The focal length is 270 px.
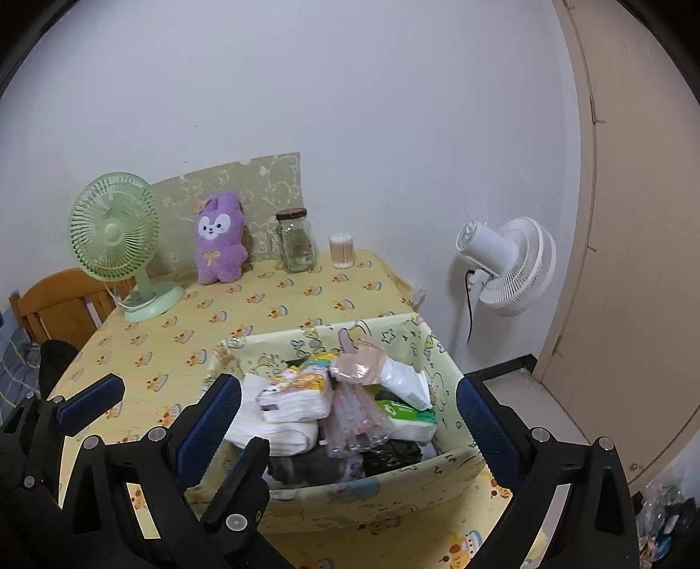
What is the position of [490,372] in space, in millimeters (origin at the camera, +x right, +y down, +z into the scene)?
(694, 343, 1154)

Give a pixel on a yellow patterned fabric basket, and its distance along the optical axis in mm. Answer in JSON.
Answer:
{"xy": [385, 482], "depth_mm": 117}

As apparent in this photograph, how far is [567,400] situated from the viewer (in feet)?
2.943

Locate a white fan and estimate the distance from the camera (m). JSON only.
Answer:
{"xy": [508, 262], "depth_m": 0.613}

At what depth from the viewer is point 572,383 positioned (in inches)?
34.44

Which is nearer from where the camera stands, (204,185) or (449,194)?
(204,185)

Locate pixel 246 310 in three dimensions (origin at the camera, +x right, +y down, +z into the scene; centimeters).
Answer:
(-19.0, 1.7, 48.2)

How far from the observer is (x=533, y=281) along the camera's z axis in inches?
21.02

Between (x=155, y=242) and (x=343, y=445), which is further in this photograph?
(x=155, y=242)

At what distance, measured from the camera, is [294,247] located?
0.597m

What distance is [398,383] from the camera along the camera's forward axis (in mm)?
201

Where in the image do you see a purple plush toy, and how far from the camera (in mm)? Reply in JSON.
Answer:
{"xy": [219, 247], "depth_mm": 572}

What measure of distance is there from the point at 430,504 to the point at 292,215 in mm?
564

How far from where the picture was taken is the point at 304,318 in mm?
445

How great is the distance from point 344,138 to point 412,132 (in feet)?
0.612

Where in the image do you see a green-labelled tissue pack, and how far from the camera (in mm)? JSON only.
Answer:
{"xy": [407, 416], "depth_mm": 200}

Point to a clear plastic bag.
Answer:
[355,420]

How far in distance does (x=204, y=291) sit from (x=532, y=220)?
2.828 ft

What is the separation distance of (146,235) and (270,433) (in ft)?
1.565

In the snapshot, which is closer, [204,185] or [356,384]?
[356,384]

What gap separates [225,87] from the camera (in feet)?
1.542

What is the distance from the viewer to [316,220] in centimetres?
69.2
